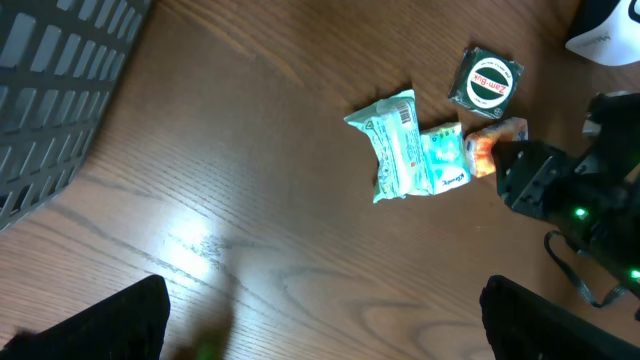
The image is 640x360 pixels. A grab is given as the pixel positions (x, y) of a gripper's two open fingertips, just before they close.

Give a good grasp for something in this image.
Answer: [[465, 120], [493, 49]]

